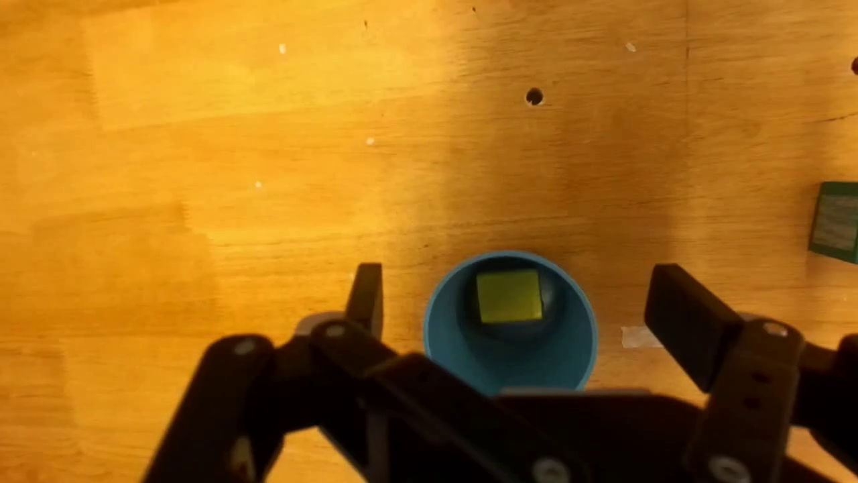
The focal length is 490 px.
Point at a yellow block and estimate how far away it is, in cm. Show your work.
Position in the image: (509, 295)
Edge pixels: (477, 299), (541, 294)
Apparent size = √((541 - 477)² + (299 - 294)²) = 64 px
Real size ≈ 3.4 cm
Depth = focal length × real size / apparent size = 490 × 3.4 / 64 = 26.0 cm
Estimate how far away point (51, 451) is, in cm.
40.5
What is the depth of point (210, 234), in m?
0.346
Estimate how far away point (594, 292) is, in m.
0.288
